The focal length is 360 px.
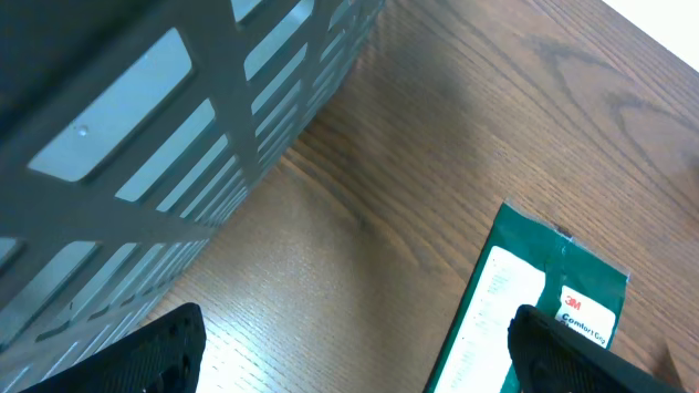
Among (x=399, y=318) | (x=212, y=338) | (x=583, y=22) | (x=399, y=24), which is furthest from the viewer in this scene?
(x=583, y=22)

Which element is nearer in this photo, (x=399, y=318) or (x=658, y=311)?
(x=399, y=318)

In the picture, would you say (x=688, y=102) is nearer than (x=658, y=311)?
No

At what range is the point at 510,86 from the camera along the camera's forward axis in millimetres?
340

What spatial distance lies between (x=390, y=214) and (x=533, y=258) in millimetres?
130

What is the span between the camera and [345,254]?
0.286 meters

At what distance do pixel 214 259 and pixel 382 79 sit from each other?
0.206 metres

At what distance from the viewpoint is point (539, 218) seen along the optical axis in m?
0.319

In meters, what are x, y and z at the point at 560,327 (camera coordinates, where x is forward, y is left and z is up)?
(0.078, -0.047, -0.029)

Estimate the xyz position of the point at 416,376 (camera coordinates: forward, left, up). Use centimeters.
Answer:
(27.8, -5.2, -14.1)

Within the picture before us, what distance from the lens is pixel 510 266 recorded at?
0.986ft

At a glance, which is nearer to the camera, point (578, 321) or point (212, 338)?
point (212, 338)

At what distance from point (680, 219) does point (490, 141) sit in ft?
0.690

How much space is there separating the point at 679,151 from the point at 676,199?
53 millimetres

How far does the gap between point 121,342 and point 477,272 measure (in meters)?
0.276

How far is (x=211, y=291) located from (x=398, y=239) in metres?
0.149

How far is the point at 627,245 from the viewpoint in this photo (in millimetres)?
329

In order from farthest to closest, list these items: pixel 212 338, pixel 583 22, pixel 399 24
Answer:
pixel 583 22, pixel 399 24, pixel 212 338

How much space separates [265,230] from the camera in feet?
0.918

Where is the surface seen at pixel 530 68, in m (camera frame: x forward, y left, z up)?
(0.347, -0.177, 0.126)

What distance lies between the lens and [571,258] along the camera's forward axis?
0.313 metres

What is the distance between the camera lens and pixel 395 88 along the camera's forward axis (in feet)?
1.048

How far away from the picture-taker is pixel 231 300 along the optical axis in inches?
10.50
